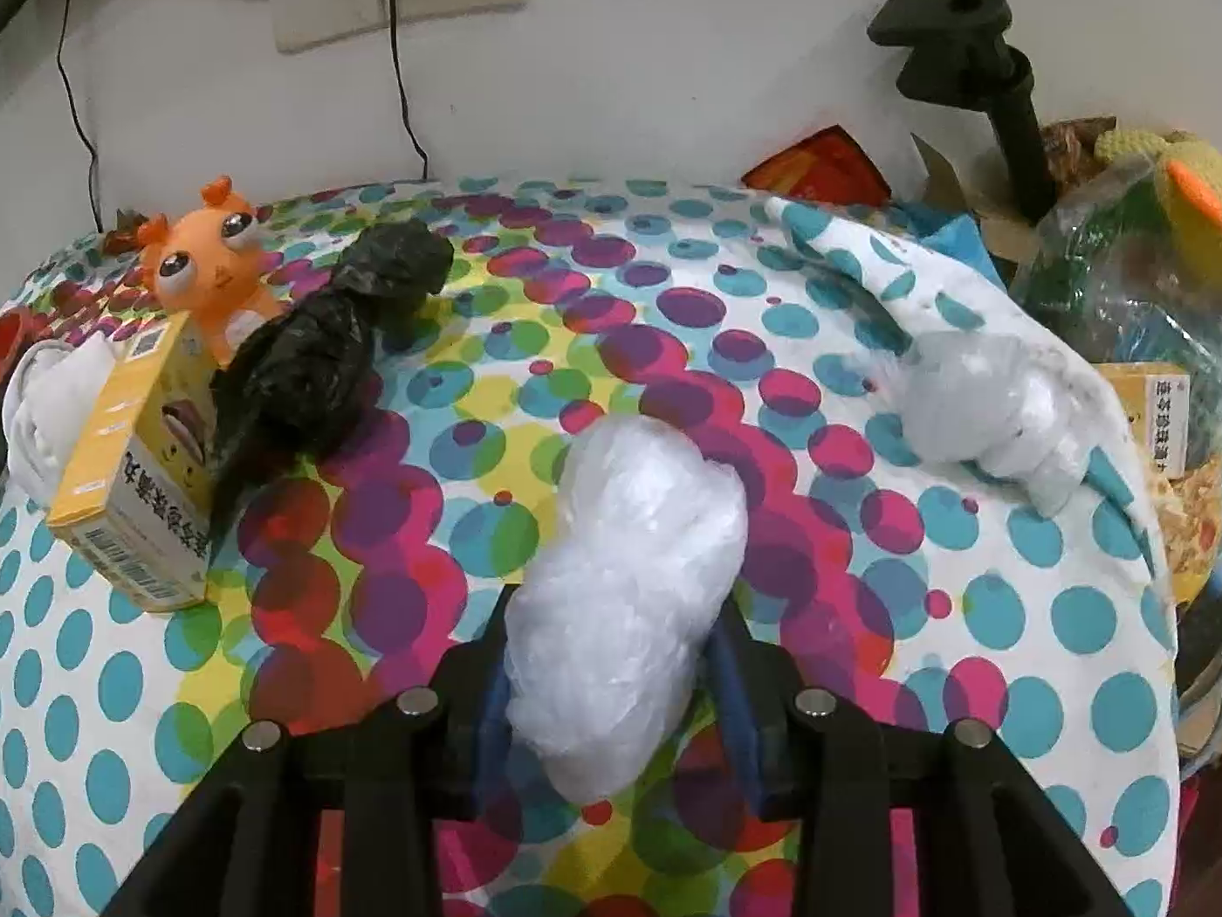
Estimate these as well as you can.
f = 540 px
For the orange toy to end up at the white plastic bag at (612, 615), does it shift right or left?
Answer: Right
For moving the white plastic bag at (612, 615) to the orange toy, state the direction in the image: up or down.
Answer: Up
Can you tell me if the white plastic bag at (612, 615) is too wide for a gripper that opens to 0.02 m? (yes/no)
Answer: Yes
If the white plastic bag at (612, 615) were slid to the black clamp stand at (961, 58), which way would it move in the image, down or up?
Answer: Up
